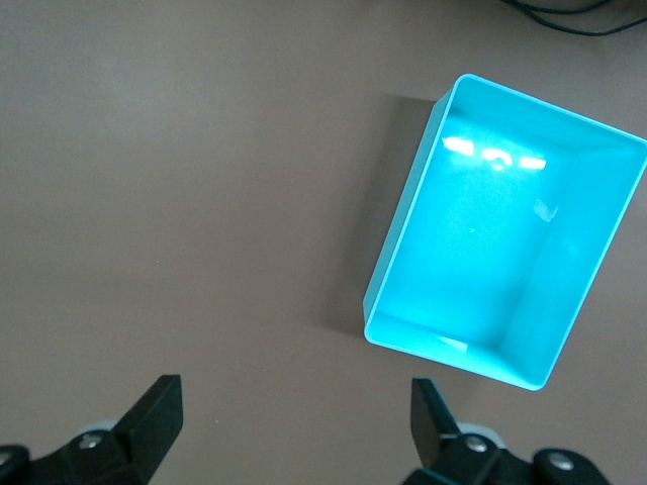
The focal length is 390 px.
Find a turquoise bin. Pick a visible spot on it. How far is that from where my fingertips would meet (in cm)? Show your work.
Where the fingertips would meet: at (300, 386), depth ≈ 16.4 cm
Turquoise bin: at (520, 187), depth ≈ 53.9 cm
Ahead = object depth - fingertip depth = 53.9 - 16.4 = 37.5 cm
Right of the fingertips ≈ 28.0 cm
Down from the fingertips ≈ -13.8 cm
Distance = √(ahead² + right² + down²) = √(37.5² + 28.0² + (-13.8)²) = 48.8 cm
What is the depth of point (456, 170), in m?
0.531
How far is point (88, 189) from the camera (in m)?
0.516
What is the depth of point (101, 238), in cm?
52.8
